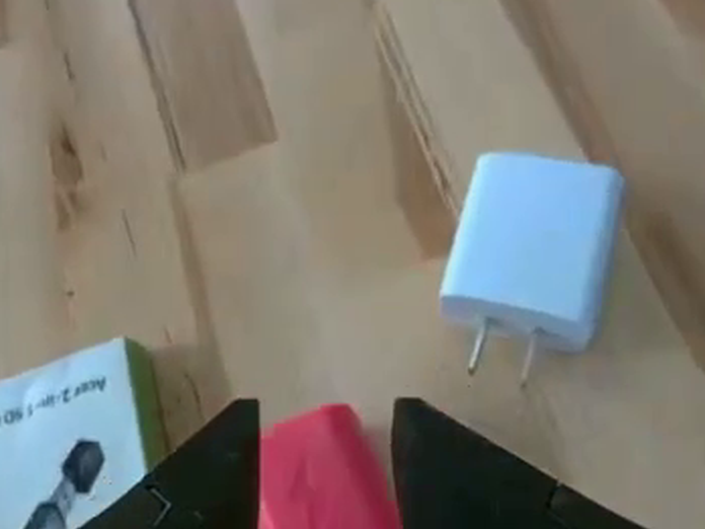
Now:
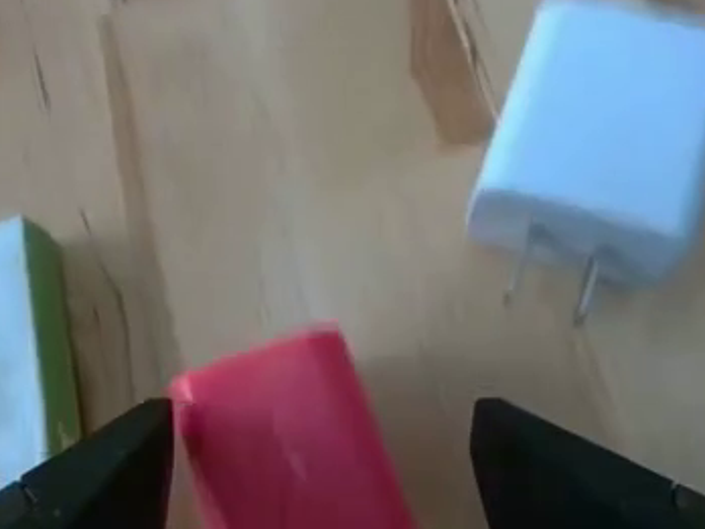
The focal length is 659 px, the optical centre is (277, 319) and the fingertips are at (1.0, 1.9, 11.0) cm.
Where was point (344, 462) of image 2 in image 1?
[354, 499]
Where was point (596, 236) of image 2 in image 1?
[531, 322]
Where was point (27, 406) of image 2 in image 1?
[135, 471]
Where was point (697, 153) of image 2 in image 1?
[591, 260]
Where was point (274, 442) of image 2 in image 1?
[306, 485]
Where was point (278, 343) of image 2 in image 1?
[304, 416]
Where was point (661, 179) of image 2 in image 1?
[567, 280]
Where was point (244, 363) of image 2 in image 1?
[282, 431]
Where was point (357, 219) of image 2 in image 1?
[363, 317]
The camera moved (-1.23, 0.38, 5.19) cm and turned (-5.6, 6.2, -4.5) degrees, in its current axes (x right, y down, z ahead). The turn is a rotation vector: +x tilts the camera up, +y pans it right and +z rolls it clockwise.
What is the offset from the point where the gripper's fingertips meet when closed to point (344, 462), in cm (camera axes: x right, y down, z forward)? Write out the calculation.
In image 1: (354, 499)
Lens distortion: small
Corrected for the turn = (354, 499) rotated by (5.6, -6.2, 4.5) degrees = (270, 433)
Parallax in x = 270 - 344 = -74 px
Pixels from centre = 270 - 277 = -7 px
Depth = (focal length * move right - pixels from centre * move ahead) / parallax = (659 * (-1.23) - (-7) * 5.19) / (-74) = (-810.57 - (-36.33)) / (-74) = -774.24 / (-74) = 10.5 cm
Right of the camera = (x - centre x) * depth / focal length = (344 - 277) * 10.5 / 659 = 1.1 cm
Down from the camera = (y - centre y) * depth / focal length = (462 - 319) * 10.5 / 659 = 2.3 cm
Offset = (right, down, depth) - fingertips = (1.1, 2.3, 10.5) - (1.0, 1.9, 11.0) = (0.1, 0.4, -0.5) cm
Is that point where the fingertips would close? yes
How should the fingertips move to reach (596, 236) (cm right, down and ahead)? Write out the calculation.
In image 1: (531, 322)
Lens distortion: small
Corrected for the turn = (531, 322) rotated by (5.6, -6.2, 4.5) degrees = (454, 275)
Parallax in x = 454 - 596 = -142 px
Pixels from centre = 454 - 277 = 177 px
Depth = (focal length * move right - pixels from centre * move ahead) / parallax = (659 * (-1.23) - 177 * 5.19) / (-142) = (-810.57 - 918.63) / (-142) = -1729.2 / (-142) = 12.2 cm
Right of the camera = (x - centre x) * depth / focal length = (596 - 277) * 12.2 / 659 = 5.9 cm
Down from the camera = (y - centre y) * depth / focal length = (236 - 319) * 12.2 / 659 = -1.5 cm
Offset = (right, down, depth) - fingertips = (5.9, -1.5, 12.2) - (1.0, 1.9, 11.0) = (4.9, -3.4, 1.2) cm
Is that point where the fingertips would close? no
